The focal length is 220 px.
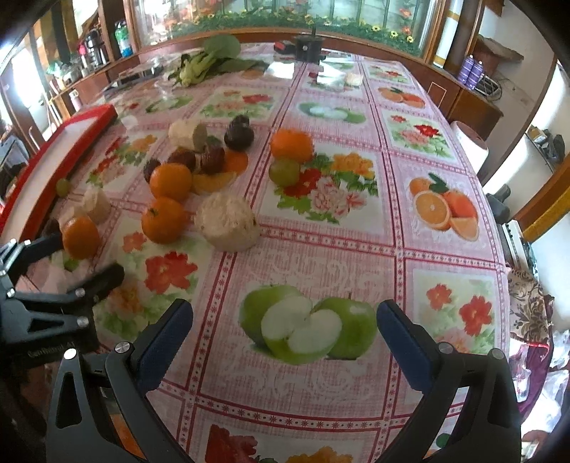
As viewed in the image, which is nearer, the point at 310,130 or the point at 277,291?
the point at 277,291

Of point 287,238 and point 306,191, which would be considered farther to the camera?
point 306,191

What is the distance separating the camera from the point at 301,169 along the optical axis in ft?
0.616

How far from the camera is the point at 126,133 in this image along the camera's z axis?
0.223m

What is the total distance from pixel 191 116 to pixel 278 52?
1.153 ft

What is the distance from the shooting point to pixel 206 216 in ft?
0.431

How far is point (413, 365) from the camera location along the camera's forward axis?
64 mm

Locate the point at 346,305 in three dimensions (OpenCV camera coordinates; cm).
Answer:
(4.0, 4.4, 13.2)

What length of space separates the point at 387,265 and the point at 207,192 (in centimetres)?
15.2

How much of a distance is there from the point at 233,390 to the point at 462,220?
0.237 metres

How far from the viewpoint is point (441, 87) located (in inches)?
30.47

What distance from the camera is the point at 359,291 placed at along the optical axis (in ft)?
0.447

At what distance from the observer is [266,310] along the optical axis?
5.13 inches

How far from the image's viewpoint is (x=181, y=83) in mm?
292

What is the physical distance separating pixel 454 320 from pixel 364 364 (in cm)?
8.1

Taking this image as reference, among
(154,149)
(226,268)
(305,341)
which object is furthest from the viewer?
(154,149)

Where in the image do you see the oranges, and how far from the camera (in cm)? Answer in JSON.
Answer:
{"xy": [163, 220], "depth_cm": 13.1}

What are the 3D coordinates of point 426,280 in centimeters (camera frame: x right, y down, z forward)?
(10.8, 3.2, 13.7)
